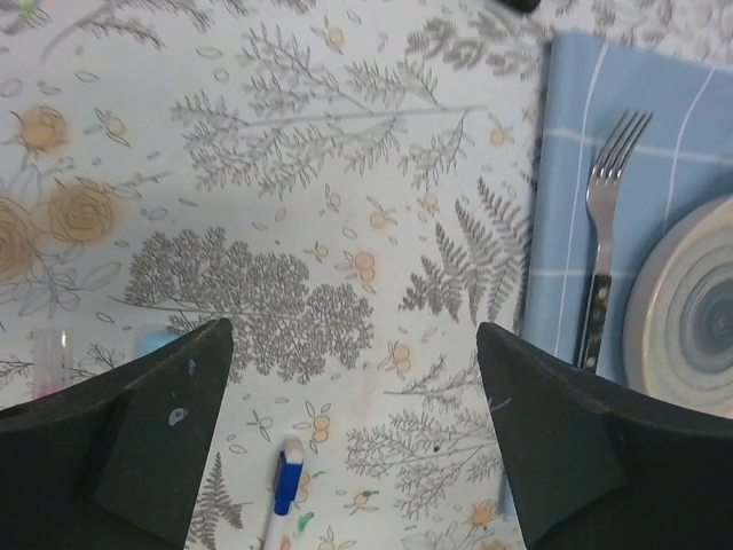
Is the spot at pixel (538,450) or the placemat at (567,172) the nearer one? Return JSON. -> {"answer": "spot at pixel (538,450)"}
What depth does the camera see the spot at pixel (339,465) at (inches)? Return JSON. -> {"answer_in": 10}
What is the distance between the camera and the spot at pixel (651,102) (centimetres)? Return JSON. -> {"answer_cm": 28}
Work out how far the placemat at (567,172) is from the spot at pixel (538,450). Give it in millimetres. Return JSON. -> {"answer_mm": 217}
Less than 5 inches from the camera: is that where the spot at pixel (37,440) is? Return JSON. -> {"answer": true}
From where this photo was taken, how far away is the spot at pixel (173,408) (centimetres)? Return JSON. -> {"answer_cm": 10}
